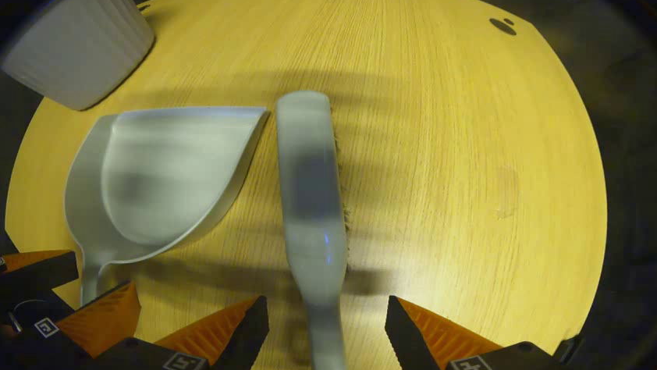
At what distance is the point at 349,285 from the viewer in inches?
6.45

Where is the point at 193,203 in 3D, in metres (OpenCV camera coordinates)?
(-0.108, 0.015, 0.179)

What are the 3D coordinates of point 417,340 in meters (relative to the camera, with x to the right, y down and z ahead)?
(0.041, 0.079, 0.087)

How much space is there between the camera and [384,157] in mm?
190

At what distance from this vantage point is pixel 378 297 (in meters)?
0.161

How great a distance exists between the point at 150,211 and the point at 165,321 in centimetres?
11.3

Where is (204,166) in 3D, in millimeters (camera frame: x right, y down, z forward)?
(-101, -19, 186)

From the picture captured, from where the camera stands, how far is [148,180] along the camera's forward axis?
0.184 m

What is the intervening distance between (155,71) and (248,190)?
22.6cm

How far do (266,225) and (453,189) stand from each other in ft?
0.489

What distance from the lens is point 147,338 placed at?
147 mm

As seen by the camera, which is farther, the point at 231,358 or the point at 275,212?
the point at 275,212

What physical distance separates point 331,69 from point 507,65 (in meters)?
0.239

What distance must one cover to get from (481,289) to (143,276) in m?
0.293

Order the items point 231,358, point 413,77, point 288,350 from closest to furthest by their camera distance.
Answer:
point 231,358 → point 288,350 → point 413,77

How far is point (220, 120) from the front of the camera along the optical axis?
195mm

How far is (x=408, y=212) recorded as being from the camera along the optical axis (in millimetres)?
178

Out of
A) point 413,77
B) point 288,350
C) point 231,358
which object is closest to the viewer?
point 231,358

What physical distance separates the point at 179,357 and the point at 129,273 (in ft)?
0.569

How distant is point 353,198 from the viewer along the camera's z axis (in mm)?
180

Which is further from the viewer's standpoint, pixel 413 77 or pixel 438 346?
pixel 413 77

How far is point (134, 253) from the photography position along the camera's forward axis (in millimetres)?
148
